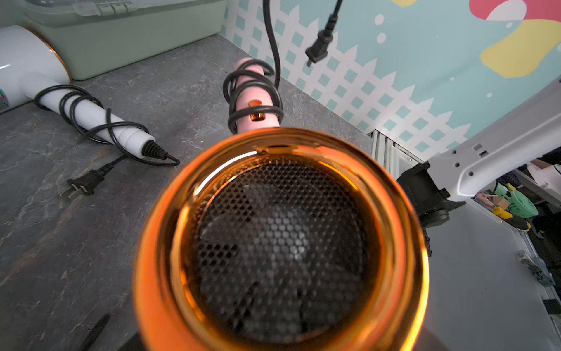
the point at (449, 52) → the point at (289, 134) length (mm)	595
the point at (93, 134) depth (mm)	259
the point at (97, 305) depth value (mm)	202
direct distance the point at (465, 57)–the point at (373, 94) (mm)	202
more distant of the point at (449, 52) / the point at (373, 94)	point at (373, 94)
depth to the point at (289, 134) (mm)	70
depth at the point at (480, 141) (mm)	250
